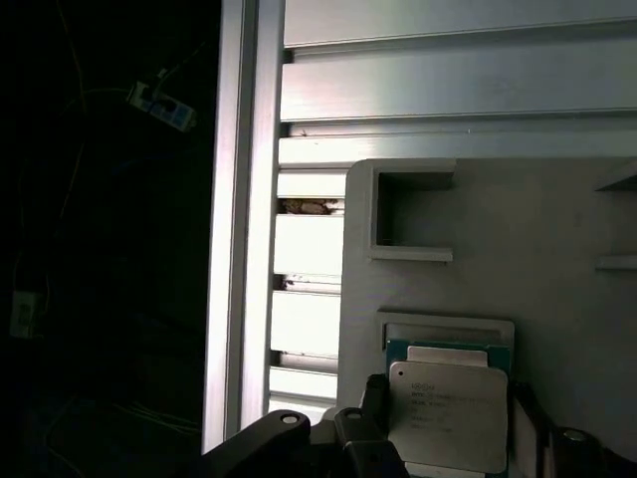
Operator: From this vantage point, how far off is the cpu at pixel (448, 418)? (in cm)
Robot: roughly 14.3 centimetres
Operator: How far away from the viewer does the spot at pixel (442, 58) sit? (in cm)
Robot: roughly 18.3 centimetres
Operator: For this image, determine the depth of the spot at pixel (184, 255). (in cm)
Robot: roughly 111.9 centimetres
